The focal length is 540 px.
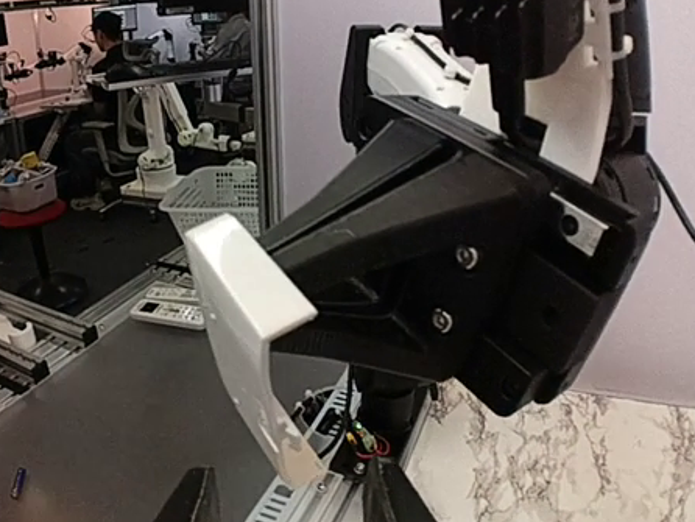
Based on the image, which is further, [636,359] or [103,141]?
[103,141]

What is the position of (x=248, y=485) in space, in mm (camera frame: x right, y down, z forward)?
(-101, 244, 541)

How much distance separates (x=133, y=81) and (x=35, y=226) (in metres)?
1.55

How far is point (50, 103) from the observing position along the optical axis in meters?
3.06

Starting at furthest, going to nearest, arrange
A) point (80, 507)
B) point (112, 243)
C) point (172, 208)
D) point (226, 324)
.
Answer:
point (112, 243) > point (172, 208) > point (80, 507) > point (226, 324)

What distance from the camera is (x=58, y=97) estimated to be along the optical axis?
319.1 centimetres

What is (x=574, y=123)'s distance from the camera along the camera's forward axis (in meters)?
0.14

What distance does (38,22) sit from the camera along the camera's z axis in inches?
119.82

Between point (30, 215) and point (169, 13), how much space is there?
168.9cm

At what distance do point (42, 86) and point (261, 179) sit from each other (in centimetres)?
332.0

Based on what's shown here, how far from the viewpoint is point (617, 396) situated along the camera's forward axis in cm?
69.8

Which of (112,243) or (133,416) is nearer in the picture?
(133,416)

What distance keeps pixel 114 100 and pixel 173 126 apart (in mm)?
2159

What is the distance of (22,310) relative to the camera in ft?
2.55

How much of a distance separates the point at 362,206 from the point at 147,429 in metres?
0.57

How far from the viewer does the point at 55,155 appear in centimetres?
309.7

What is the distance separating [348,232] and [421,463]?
527 millimetres

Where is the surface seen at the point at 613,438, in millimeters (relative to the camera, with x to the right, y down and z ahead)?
(339, 226, 604)

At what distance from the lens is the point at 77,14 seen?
3.20m

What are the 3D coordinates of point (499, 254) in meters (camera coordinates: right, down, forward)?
(0.039, -0.001, 0.134)

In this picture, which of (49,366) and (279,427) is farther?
(49,366)

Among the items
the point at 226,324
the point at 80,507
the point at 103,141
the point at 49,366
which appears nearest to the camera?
the point at 226,324

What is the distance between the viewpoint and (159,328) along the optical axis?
0.81m
